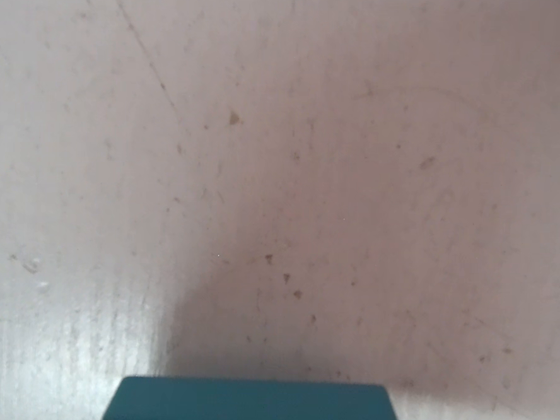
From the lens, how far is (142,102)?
3.81 inches

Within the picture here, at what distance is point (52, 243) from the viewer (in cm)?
10.3

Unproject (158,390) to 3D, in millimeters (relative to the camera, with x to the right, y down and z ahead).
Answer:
(-27, 37, 91)

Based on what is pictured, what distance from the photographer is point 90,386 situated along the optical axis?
4.40 inches

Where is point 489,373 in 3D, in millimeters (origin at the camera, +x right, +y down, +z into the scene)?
(54, 40, 113)

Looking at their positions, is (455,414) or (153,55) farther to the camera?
(455,414)

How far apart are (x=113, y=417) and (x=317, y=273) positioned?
5.4cm

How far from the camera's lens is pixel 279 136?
100 mm

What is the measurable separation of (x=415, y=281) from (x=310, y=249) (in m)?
0.027

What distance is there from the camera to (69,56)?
94 millimetres

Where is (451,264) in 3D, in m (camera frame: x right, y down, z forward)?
(0.042, 0.013, 0.107)

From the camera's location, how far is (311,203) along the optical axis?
10.3 centimetres

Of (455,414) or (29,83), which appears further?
(455,414)

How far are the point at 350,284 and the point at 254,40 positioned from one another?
0.194 ft

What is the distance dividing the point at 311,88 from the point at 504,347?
78mm

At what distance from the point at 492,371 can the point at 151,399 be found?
0.282 feet

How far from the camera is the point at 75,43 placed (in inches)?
3.69

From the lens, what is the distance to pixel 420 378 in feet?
0.370

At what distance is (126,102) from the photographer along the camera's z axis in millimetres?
97

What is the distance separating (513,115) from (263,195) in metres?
0.060
